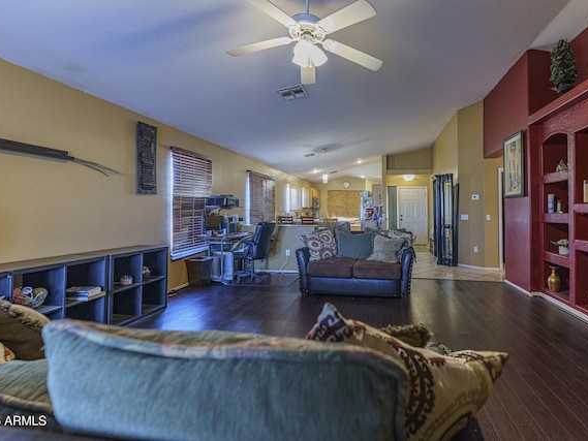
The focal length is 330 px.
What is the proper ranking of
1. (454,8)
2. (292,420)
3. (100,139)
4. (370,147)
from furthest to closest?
(370,147) > (100,139) > (454,8) > (292,420)

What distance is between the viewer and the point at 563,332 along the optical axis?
3.03 m

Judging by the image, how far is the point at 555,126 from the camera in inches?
151

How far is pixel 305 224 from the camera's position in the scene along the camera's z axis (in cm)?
684

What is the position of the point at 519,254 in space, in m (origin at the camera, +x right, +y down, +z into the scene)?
(3.21, 0.49, 4.66)

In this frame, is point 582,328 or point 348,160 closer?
point 582,328

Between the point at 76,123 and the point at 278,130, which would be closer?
the point at 76,123

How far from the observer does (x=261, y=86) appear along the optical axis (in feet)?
12.4

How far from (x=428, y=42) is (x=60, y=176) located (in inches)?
152

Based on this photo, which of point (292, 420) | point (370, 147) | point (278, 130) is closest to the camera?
point (292, 420)

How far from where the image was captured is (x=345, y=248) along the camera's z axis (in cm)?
491

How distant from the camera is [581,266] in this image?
3.48 m

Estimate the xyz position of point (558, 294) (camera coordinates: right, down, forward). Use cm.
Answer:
(324, 91, 399)

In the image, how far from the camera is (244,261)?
6187 millimetres

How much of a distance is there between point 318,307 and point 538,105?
3.85 meters

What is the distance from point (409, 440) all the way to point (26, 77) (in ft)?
12.0

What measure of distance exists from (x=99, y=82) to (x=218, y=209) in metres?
2.87

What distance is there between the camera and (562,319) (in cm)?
338

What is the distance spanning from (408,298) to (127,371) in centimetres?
416

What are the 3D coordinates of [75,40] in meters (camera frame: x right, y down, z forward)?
(-1.59, -1.32, 2.48)

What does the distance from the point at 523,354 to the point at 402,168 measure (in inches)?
311

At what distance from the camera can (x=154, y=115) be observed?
415 centimetres

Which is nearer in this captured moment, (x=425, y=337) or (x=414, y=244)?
(x=425, y=337)
